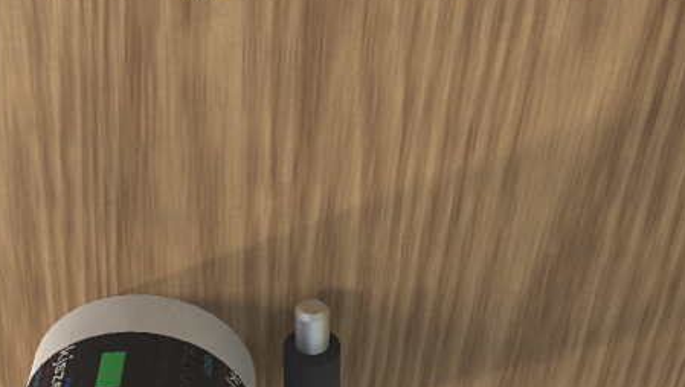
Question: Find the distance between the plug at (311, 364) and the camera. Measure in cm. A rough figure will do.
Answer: 28 cm

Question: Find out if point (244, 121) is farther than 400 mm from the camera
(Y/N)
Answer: N

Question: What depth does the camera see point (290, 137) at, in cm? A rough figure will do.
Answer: 26 cm

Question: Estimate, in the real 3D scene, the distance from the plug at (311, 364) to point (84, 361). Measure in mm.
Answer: 59 mm

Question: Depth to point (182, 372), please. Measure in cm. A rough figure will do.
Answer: 27 cm

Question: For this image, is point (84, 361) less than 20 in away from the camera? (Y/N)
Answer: Y

